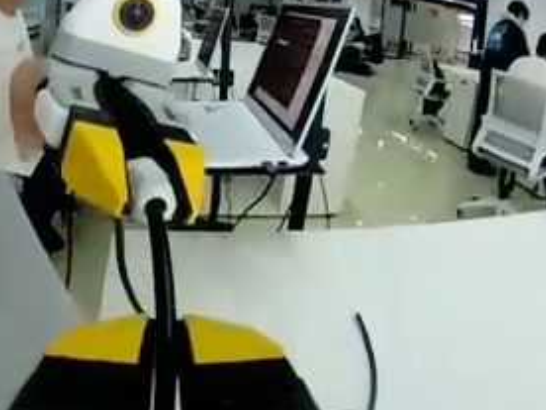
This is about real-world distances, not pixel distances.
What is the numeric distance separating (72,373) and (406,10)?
6.091 meters

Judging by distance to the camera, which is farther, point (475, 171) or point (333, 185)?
point (475, 171)

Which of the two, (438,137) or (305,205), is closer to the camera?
(305,205)

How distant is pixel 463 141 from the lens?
3825 millimetres

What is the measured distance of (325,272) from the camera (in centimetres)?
64.3

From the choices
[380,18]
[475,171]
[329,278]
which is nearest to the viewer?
[329,278]

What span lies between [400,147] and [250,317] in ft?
11.945

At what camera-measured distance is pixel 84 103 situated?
195 millimetres

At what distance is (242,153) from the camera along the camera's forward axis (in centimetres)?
63.8

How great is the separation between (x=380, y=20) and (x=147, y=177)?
19.131ft

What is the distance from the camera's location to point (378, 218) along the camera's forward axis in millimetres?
2535

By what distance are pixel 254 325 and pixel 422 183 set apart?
2878mm

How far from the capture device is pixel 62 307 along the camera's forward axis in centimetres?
39.5

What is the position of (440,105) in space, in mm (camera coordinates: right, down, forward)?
(1895, -992, 4272)

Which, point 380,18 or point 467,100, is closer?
point 467,100

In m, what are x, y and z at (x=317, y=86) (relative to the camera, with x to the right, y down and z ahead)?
(0.071, -0.175, 0.608)

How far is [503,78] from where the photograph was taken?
2191mm

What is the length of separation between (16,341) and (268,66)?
0.687 metres

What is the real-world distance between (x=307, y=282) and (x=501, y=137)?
221.0 centimetres

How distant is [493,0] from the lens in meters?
4.949

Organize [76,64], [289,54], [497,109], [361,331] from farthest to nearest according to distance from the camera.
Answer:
[497,109]
[289,54]
[361,331]
[76,64]

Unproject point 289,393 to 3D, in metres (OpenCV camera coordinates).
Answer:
(0.005, 0.038, 0.079)

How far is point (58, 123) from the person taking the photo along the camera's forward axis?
182 millimetres
